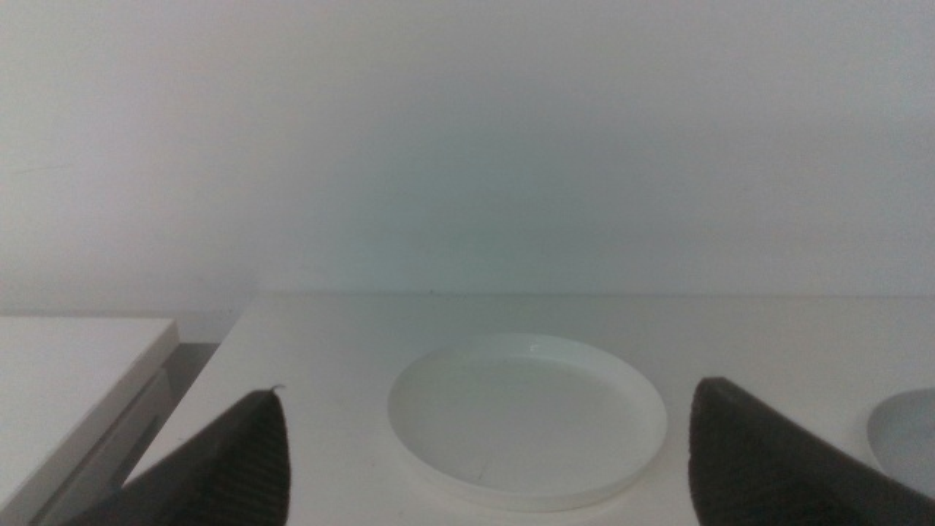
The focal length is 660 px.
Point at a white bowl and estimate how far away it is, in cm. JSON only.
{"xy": [526, 418], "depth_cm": 46.2}
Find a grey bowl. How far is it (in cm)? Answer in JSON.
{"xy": [906, 437], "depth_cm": 44.2}
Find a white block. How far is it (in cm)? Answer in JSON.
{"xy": [75, 382], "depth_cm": 50.6}
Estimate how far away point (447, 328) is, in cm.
59.8
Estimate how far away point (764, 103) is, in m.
0.59
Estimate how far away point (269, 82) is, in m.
0.58
